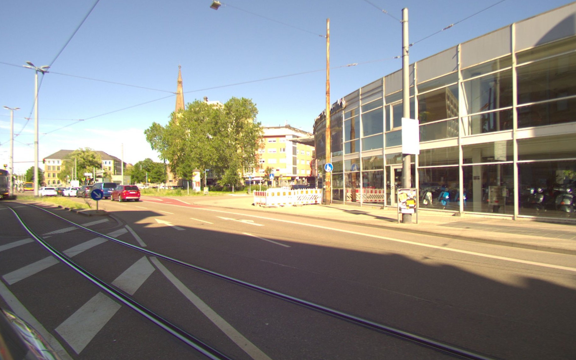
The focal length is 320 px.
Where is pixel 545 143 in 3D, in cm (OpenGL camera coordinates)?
(968, 133, -1205)

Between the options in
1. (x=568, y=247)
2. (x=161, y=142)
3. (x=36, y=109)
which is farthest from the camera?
(x=161, y=142)

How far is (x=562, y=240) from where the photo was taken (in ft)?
25.6

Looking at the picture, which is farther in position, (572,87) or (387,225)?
(572,87)

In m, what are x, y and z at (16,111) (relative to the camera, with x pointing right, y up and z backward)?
(-43.86, 10.79, -50.52)

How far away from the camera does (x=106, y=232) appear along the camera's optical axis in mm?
9902

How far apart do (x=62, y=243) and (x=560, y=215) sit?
1515cm

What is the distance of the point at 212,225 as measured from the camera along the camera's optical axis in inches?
475

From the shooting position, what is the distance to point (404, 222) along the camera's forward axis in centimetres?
1172

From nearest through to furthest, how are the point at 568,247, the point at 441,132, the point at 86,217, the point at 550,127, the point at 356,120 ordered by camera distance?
the point at 568,247 < the point at 550,127 < the point at 441,132 < the point at 86,217 < the point at 356,120

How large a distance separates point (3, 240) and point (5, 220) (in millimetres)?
7499

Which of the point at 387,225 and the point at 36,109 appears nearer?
the point at 387,225

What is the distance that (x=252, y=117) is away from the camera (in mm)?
66501

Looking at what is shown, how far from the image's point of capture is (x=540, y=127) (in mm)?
11141

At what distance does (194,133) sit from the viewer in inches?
2596

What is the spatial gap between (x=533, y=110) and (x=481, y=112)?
12.2 metres

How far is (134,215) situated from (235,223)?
7268 mm

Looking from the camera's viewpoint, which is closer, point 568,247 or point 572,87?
point 568,247

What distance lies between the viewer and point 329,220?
13998mm

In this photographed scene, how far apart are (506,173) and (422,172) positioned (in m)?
13.0

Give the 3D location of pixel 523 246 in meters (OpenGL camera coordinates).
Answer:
(5.55, -1.53, -7.55)

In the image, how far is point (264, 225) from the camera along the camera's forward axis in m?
12.2

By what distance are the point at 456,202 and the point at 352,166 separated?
26.1 ft
